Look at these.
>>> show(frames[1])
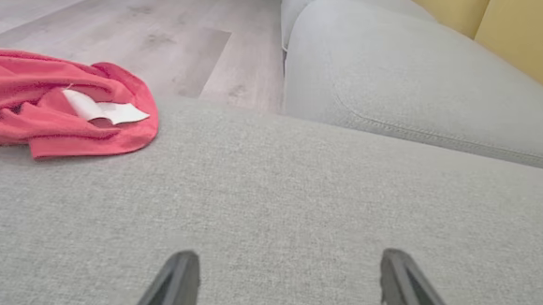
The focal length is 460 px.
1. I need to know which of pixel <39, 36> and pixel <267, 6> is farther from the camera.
Farther: pixel <267, 6>
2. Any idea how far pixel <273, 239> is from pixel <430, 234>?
That's roughly 0.108 m.
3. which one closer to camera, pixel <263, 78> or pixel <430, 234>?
Pixel <430, 234> is nearer.
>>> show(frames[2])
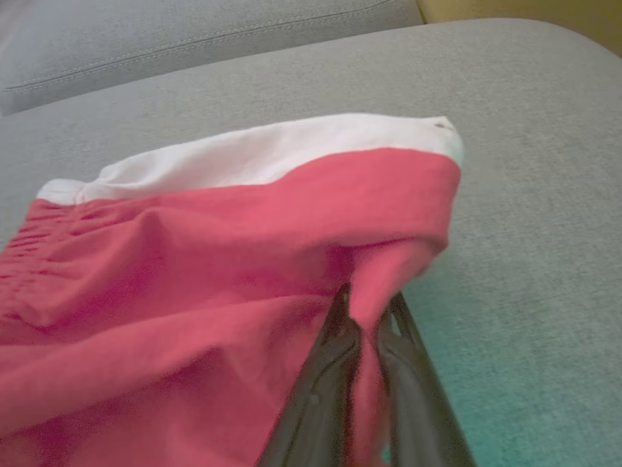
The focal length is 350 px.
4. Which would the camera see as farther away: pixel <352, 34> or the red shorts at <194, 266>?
It's pixel <352, 34>.
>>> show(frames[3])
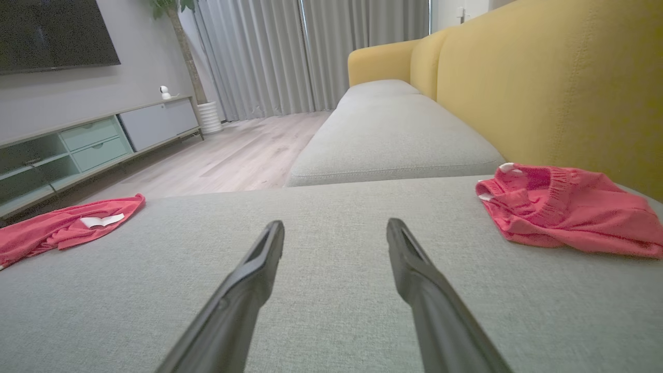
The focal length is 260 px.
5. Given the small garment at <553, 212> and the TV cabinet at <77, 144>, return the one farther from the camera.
The TV cabinet lies farther out.
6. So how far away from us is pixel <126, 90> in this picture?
Close to 2.409 m.
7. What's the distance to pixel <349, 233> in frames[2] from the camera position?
Somewhere near 0.096 m.
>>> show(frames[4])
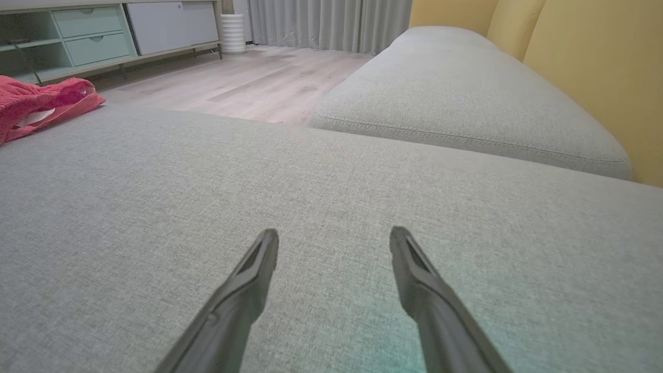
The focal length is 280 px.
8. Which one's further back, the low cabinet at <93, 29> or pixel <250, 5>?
I think pixel <250, 5>.
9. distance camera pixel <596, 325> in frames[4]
Close to 0.119 m.
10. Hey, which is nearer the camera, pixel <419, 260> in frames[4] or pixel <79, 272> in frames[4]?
Pixel <419, 260> in frames[4] is closest.
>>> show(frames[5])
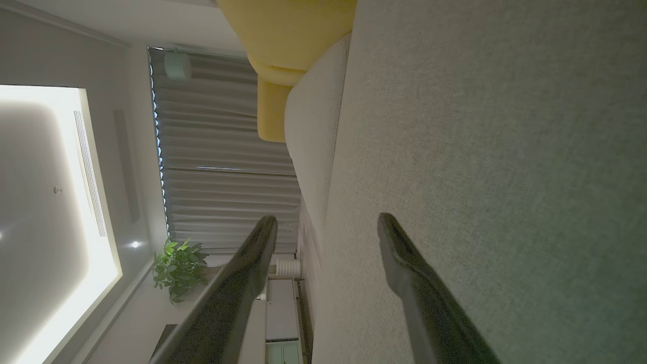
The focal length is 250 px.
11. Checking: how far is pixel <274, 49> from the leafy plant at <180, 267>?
Straight line: 3.148 m.
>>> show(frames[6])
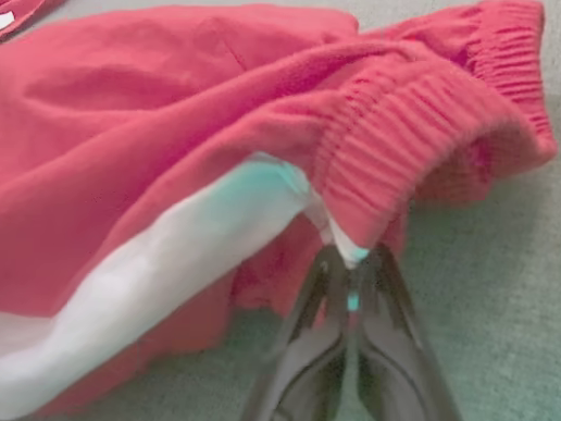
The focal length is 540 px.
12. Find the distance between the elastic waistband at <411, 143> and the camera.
Maybe 0.100 m.
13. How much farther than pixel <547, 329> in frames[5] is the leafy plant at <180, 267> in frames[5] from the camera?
By about 3.110 m.
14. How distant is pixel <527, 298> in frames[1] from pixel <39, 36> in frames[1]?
Approximately 1.872 m.
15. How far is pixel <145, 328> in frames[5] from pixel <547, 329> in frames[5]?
My estimate is 3.693 m.
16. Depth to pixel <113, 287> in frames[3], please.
Somewhere near 0.290 m.
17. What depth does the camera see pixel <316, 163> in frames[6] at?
0.107 m.
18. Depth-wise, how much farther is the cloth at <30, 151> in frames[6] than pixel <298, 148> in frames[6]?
About 0.059 m.
